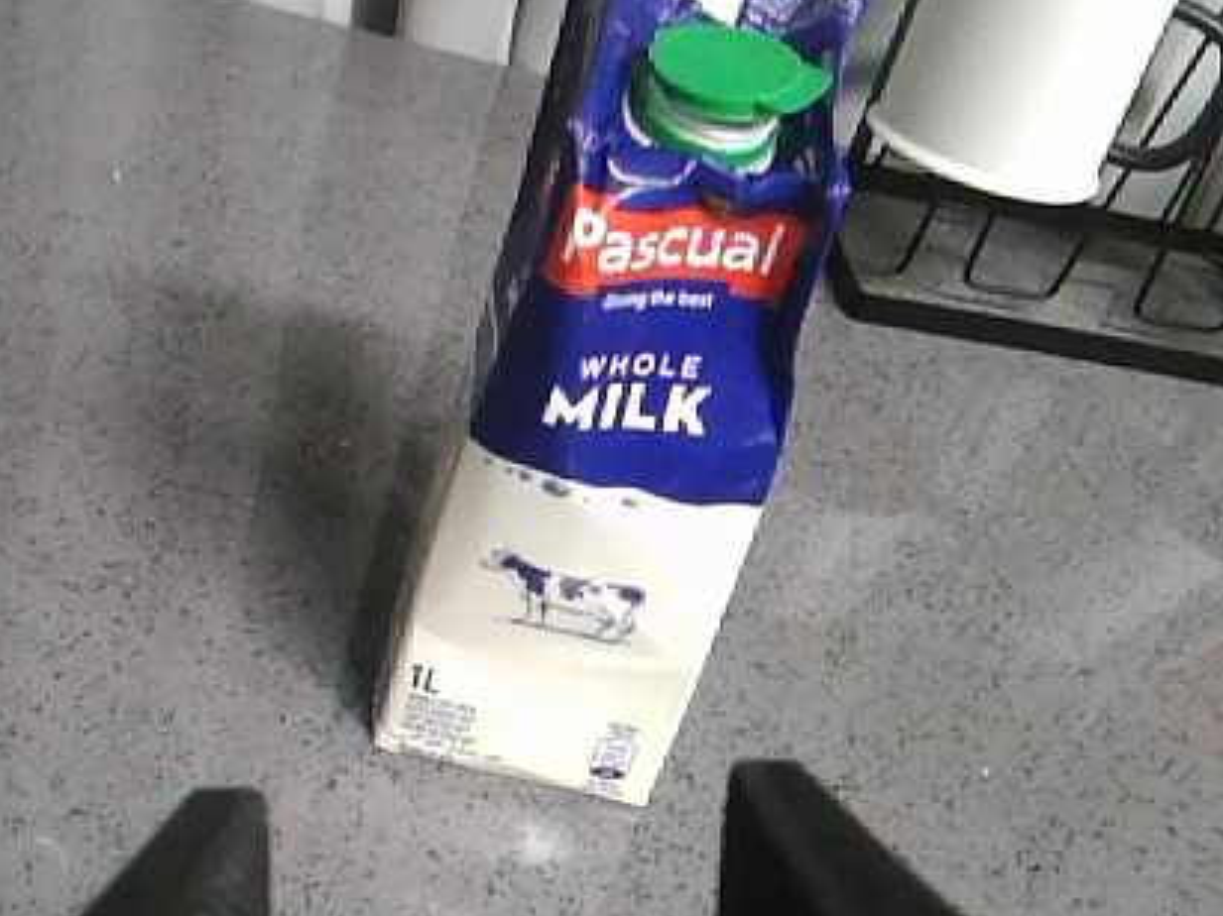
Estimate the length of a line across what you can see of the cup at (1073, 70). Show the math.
Physical size ≈ 12.9 cm
Endpoints: (919, 5), (1217, 132)
Size in pixels = sqrt((1217 - 919)^2 + (132 - 5)^2) = 324 px
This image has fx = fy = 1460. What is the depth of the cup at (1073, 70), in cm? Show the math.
Distance = focal length * physical size / size in pixels = 1460 * 12.9 / 324 = 58.1 cm
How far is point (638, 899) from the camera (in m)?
0.365
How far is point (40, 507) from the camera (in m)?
0.423
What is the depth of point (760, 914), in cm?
10.4
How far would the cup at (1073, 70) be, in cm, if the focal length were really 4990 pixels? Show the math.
Distance = focal length * physical size / size in pixels = 4990 * 12.9 / 324 = 198.7 cm
